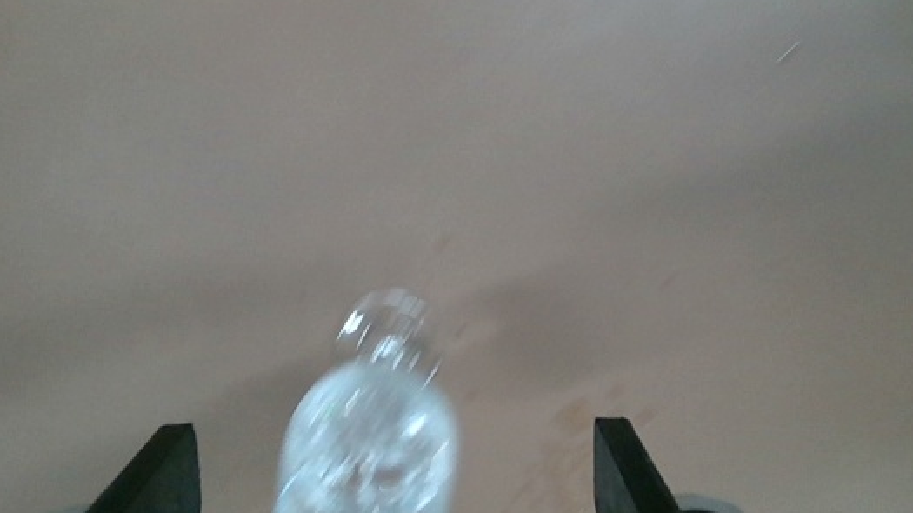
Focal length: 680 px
Query: How much left-right adjustment before the fingers are lined up with the bottle at x=371, y=439? No need to be exact.
Result: 0.02 m left.
Query: What forward distance along the gripper's pointing direction separates the fingertips from the bottle at x=371, y=439?
[1] 0.12 m [2] 0.26 m
Result: 1
Query: In the camera on the hand, the bottle at x=371, y=439 is how much up or down from the gripper center line?
[1] 0.06 m up [2] 0.06 m down
Result: 2
